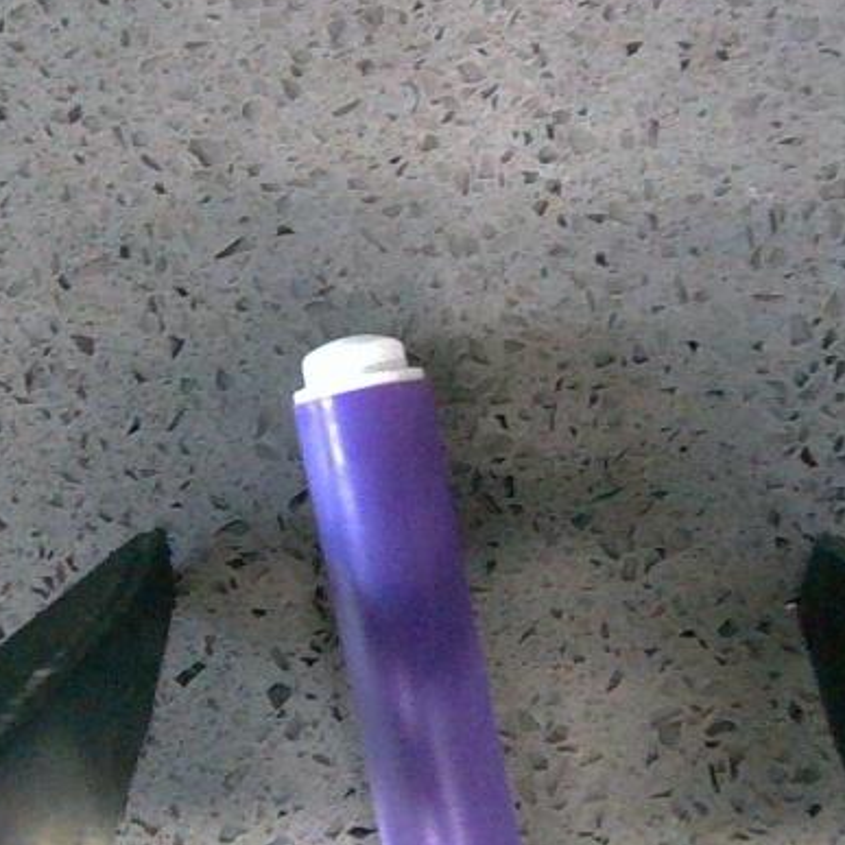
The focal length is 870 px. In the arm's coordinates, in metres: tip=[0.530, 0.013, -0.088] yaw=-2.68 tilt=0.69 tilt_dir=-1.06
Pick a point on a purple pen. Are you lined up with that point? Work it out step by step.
Purple pen: at (363, 407)
Spot straight below the gripper: (475, 569)
Error right in the image ~ -0.013 m
Error up in the image ~ 0.017 m
Image right, in the arm's axes = (cos(yaw), sin(yaw)) = (cos(-2.68), sin(-2.68)) = (-0.895, -0.445)
Image up, in the arm's axes = (-sin(yaw), cos(yaw)) = (0.445, -0.895)
Move = error right * image right + error up * image up = -0.013 * (-0.895, -0.445) + 0.017 * (0.445, -0.895) = (0.019, -0.009) m
New position = tip + move = (0.530, 0.013) + (0.019, -0.009) = (0.549, 0.004) m
Distance to move = sqrt(0.019**2 + (-0.009)**2) = 0.021 m
Lined up (within 0.02 m)? 0.021 >= 0.02, so no
